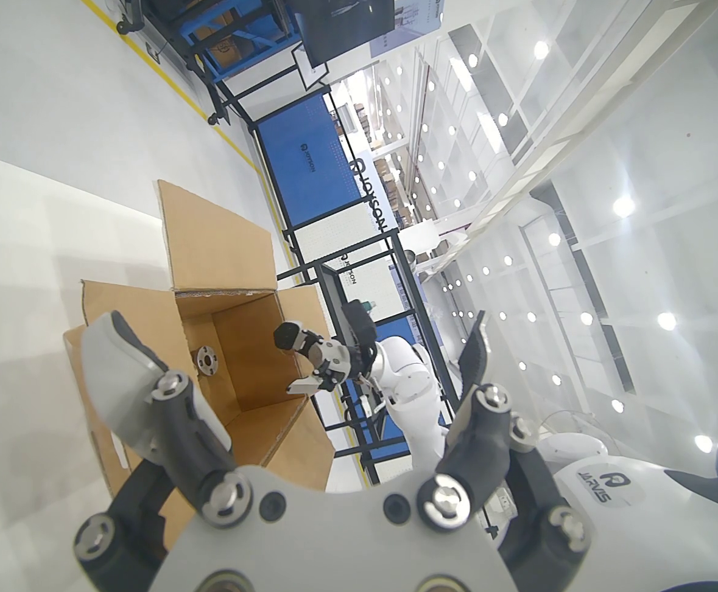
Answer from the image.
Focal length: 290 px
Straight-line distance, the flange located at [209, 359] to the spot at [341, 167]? 10.7 feet.
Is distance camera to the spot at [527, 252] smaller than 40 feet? Yes.
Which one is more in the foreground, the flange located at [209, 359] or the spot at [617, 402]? The flange located at [209, 359].
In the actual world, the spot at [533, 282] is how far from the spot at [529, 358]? 5.0 feet.
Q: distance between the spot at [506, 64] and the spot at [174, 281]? 18.1 feet.
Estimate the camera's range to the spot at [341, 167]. 11.0 feet.
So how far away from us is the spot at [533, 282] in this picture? 17.6 feet.
